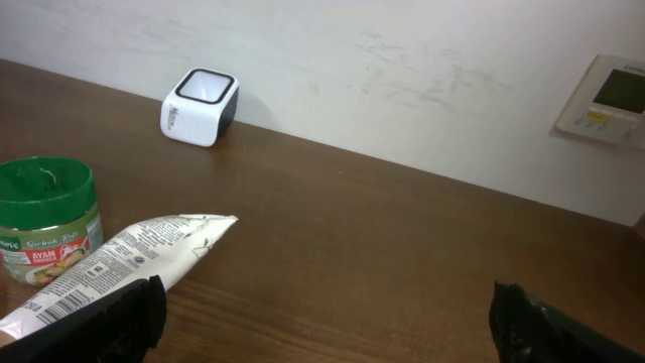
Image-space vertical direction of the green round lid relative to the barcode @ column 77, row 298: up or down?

Up

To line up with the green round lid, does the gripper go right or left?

Left

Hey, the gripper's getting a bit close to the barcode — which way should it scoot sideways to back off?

Right

